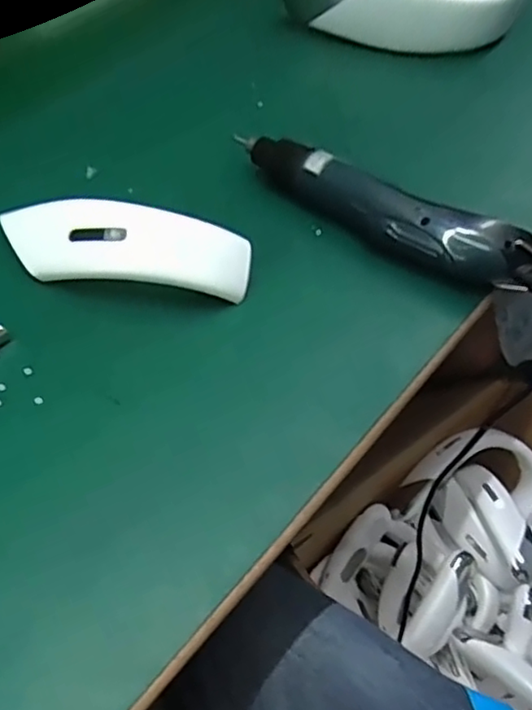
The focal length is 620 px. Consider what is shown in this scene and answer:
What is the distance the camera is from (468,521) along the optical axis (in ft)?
3.08

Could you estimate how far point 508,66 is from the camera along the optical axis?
0.67m

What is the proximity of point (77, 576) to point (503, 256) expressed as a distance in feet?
1.03

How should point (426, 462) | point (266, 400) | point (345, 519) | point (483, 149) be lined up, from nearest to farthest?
point (266, 400) < point (483, 149) < point (345, 519) < point (426, 462)

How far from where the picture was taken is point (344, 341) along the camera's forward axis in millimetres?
408

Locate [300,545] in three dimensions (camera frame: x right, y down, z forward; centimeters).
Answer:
(4.6, 25.1, 79.2)

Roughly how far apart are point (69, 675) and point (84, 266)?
0.24 m

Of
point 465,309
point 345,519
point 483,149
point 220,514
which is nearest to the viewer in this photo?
point 220,514

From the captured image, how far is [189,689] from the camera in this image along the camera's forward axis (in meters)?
0.42

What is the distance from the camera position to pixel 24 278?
0.41 metres

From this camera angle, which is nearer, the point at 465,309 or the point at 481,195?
the point at 465,309

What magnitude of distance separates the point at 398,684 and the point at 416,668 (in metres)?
0.03

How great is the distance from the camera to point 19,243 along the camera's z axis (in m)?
0.41

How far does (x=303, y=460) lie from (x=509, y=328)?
0.67 metres

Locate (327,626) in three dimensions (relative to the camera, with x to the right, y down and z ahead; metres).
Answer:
(0.046, 0.199, 0.435)

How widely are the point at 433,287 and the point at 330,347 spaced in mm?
77

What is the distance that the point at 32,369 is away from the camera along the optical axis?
36.3 cm

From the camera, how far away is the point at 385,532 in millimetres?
963

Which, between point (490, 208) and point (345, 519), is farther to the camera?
point (345, 519)

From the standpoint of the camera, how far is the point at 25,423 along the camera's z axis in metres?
0.34

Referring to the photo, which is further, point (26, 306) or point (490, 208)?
point (490, 208)

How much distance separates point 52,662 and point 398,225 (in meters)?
0.33

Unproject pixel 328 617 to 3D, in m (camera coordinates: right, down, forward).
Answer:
(0.047, 0.196, 0.444)
